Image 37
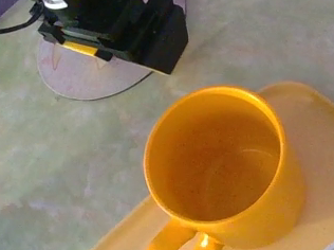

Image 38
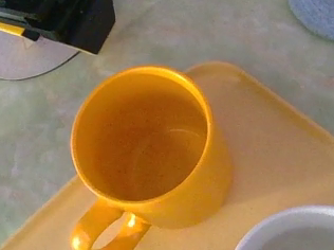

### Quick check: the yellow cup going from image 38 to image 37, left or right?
right

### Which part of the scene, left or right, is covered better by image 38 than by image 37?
right

